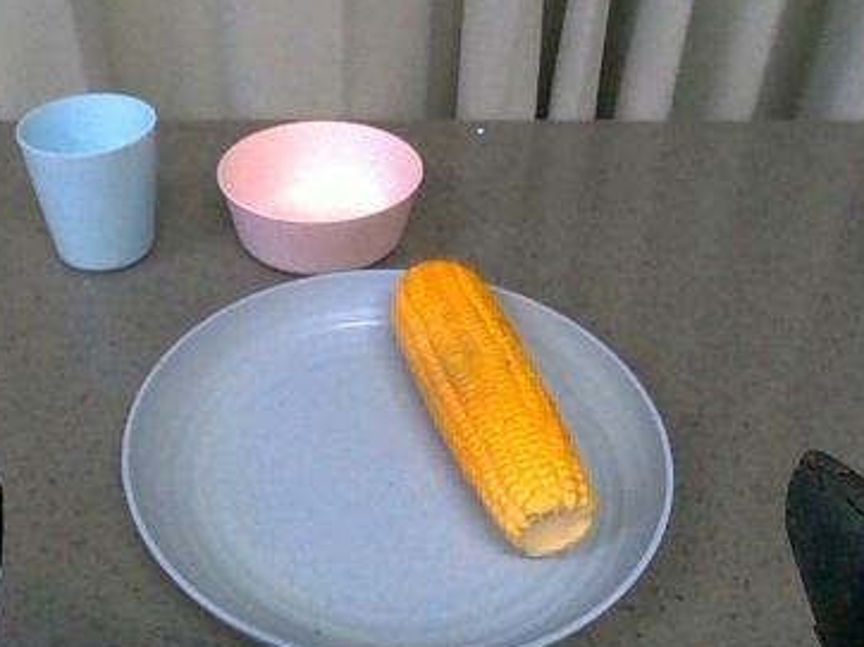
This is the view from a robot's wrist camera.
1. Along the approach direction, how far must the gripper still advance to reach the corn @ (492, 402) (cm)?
roughly 23.0 cm
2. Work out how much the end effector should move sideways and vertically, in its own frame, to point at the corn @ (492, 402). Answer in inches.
2.5 in to the right, 6.6 in down
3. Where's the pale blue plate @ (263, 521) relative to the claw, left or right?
left
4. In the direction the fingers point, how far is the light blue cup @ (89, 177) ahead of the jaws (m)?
roughly 0.386 m
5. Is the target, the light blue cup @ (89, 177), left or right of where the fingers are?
left
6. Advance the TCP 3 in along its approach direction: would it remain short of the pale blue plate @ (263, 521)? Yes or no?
yes
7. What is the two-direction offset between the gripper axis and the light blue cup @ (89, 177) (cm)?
12.8 cm to the left, 14.2 cm down
